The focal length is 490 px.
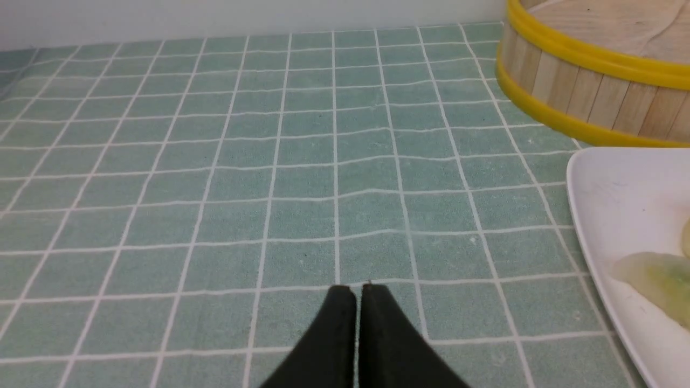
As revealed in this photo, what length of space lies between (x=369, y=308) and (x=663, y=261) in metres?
0.228

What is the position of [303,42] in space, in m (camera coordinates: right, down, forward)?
(-0.048, -0.173, 0.534)

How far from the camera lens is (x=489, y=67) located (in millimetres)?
476

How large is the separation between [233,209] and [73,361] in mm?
130

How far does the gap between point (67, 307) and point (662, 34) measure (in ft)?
1.716

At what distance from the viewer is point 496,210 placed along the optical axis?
1.073 ft

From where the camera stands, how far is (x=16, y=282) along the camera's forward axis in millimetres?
297

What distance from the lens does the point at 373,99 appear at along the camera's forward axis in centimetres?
44.1

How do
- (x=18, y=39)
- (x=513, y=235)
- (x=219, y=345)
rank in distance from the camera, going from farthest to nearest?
(x=18, y=39) → (x=513, y=235) → (x=219, y=345)

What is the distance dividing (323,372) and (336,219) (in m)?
0.251

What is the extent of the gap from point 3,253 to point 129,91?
0.206 meters

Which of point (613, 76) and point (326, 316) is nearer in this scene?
point (326, 316)

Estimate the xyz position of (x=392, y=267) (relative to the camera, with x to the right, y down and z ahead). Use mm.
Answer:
(27, 41, 293)

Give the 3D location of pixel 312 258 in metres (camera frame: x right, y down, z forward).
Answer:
(-0.021, 0.036, 0.303)

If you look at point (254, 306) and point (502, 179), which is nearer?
point (254, 306)

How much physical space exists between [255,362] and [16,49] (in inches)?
20.23

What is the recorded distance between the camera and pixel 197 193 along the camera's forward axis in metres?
0.352

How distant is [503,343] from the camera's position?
254mm

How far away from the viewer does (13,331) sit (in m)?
0.271

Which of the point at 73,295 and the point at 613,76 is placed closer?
the point at 73,295

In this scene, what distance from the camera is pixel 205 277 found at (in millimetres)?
294

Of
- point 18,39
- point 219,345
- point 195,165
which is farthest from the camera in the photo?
point 18,39

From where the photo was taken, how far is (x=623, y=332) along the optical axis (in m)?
0.235
